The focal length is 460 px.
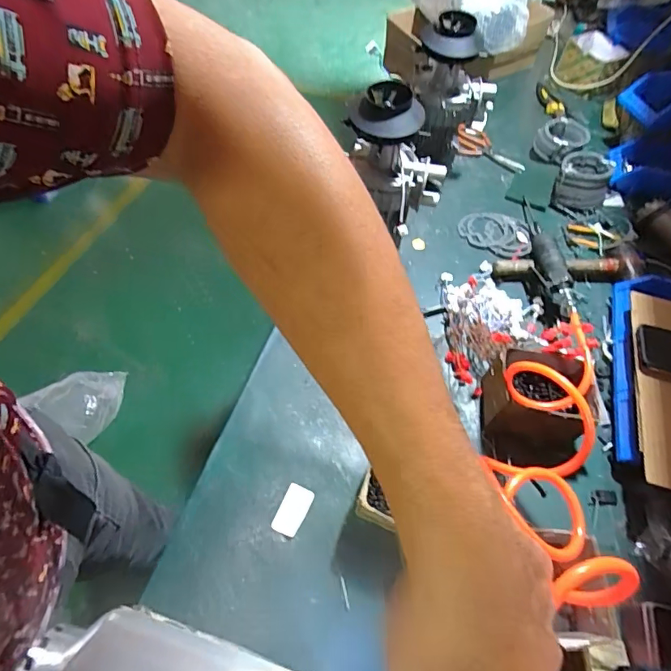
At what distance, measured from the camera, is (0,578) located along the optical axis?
12.60 inches

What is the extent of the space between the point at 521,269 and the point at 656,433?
358 mm

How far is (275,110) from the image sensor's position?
19.8cm

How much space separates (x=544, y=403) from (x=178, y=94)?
0.666m

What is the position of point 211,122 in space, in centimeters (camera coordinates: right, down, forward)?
(-5.3, -9.2, 19.1)

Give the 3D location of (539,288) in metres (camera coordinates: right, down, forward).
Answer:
(0.386, -0.091, 0.875)

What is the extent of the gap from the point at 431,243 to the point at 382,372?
0.808 metres

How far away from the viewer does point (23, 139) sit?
0.536 feet

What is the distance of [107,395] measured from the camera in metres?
1.347

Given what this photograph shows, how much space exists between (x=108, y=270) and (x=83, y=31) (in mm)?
1755

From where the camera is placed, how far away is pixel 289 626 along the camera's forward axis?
599 mm

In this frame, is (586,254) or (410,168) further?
(586,254)

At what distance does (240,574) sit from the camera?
628 mm

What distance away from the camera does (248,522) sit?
65.6 cm

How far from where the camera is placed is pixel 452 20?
78.9 cm

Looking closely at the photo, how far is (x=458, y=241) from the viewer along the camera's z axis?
952 mm

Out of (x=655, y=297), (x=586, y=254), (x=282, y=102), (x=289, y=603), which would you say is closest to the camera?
(x=282, y=102)

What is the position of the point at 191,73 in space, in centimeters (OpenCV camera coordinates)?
(-6.1, -11.2, 18.8)

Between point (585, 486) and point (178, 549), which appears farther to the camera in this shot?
point (585, 486)

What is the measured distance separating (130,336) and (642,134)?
5.312 ft

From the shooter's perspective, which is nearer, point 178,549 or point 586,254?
point 178,549

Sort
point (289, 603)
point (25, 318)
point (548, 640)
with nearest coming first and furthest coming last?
point (548, 640), point (289, 603), point (25, 318)

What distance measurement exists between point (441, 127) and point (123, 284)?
51.88 inches
